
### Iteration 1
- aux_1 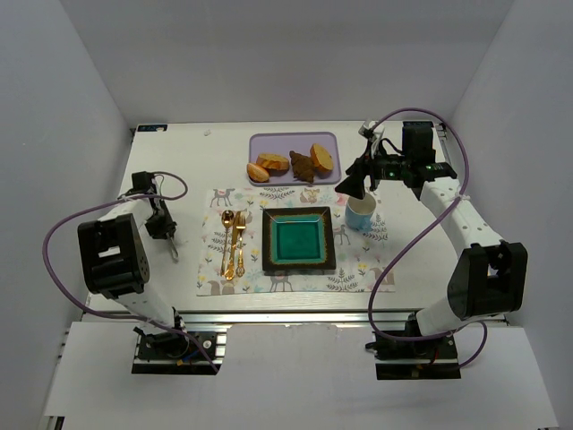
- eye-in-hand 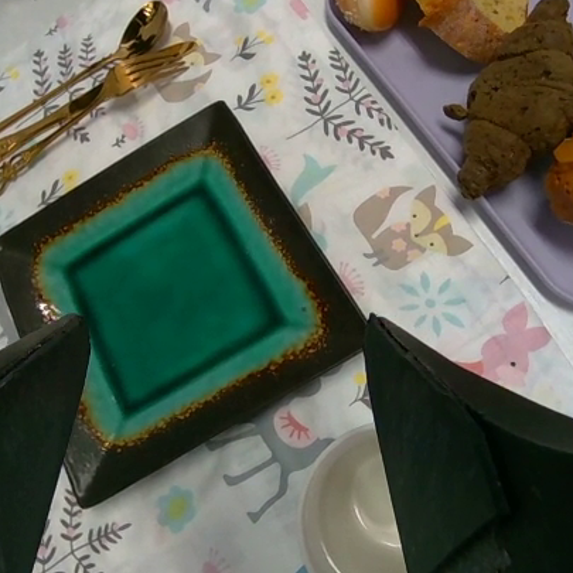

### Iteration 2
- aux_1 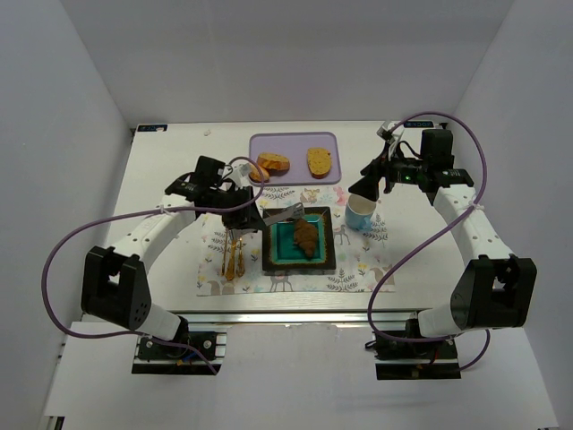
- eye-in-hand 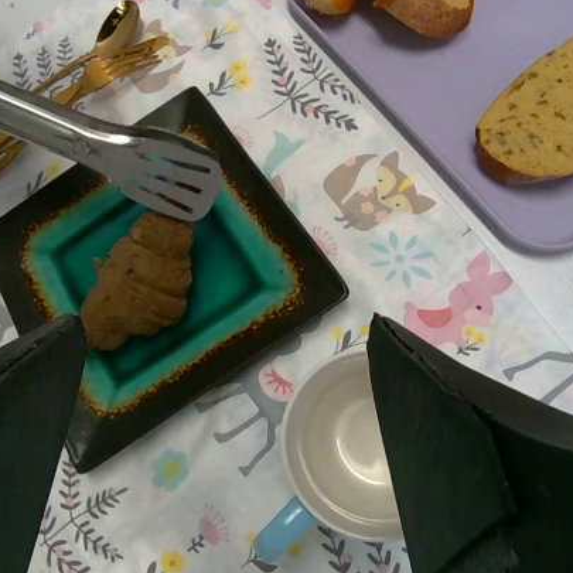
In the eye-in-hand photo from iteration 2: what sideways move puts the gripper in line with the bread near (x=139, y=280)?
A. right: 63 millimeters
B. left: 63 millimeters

B. left: 63 millimeters

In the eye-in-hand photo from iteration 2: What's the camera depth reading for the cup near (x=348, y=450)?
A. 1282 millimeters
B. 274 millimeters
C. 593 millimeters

B. 274 millimeters

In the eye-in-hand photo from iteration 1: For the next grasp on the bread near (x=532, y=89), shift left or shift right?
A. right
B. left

A. right

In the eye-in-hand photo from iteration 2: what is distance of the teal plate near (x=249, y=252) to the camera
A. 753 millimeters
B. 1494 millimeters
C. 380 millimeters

C. 380 millimeters

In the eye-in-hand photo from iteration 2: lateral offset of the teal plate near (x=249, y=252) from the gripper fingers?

right: 5 millimeters

